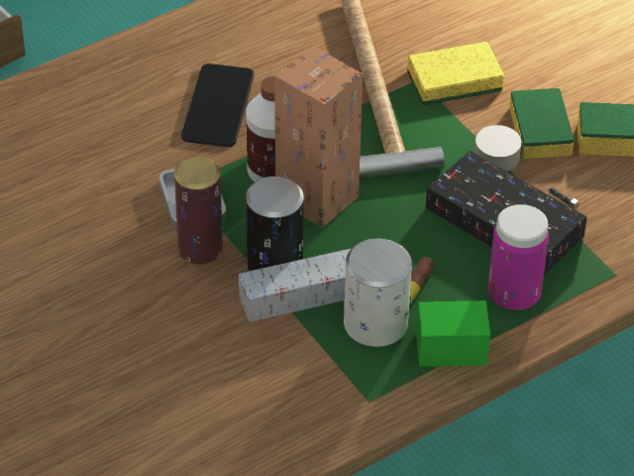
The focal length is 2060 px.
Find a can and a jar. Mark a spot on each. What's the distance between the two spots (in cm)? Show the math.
Can: at (273, 222), depth ≈ 233.7 cm
Jar: at (518, 257), depth ≈ 232.4 cm
Difference in the image plane ≈ 27.9 cm
Depth difference = 233.7 − 232.4 = 1.3 cm
Total distance = √(difference in the image plane² + depth difference²) = √(27.9² + 1.3²) = 27.9 cm
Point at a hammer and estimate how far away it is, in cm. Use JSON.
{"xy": [383, 109], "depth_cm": 259.2}
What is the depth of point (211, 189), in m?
2.35
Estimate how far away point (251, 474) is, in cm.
223.0
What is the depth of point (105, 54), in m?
2.70
